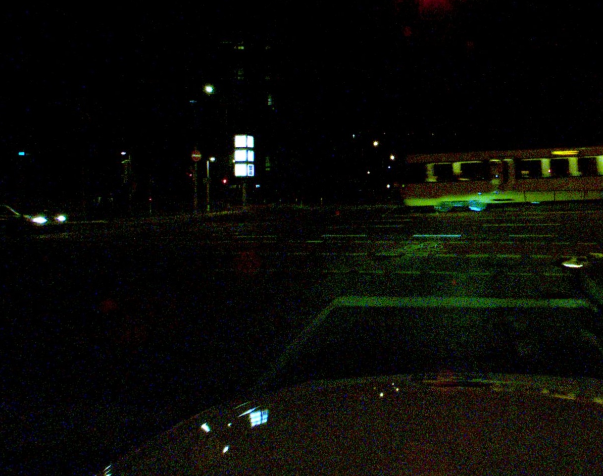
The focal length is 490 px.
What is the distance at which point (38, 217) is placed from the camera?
1049 inches

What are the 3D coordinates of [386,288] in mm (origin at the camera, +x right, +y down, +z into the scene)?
(1290, 783, 7569)

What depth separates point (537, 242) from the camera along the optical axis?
12.5 m

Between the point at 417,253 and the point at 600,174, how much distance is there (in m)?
19.3

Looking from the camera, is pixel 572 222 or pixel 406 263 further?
pixel 572 222

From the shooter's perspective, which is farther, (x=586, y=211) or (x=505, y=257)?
(x=586, y=211)

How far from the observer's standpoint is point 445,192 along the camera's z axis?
2716 centimetres

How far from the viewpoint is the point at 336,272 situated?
9.22 metres

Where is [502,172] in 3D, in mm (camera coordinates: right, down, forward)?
(11143, -3545, 25910)

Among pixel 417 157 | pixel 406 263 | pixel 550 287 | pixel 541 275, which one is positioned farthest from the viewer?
pixel 417 157

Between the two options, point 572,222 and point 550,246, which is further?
point 572,222

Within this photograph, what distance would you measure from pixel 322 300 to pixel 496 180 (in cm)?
2202

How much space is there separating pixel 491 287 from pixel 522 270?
1.81 metres

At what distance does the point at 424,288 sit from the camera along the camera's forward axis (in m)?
7.41

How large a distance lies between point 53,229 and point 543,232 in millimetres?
22348

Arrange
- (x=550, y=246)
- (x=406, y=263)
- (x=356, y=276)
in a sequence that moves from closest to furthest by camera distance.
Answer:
1. (x=356, y=276)
2. (x=406, y=263)
3. (x=550, y=246)

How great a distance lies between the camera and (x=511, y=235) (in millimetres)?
14205

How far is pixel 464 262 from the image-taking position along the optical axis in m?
9.68

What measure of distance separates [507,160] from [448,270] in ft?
64.1

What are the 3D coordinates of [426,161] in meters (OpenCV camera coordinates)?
(7.05, -4.26, 27.41)

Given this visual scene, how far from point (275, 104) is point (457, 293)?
2544 inches

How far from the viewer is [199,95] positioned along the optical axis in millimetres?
66589

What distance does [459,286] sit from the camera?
7.25m
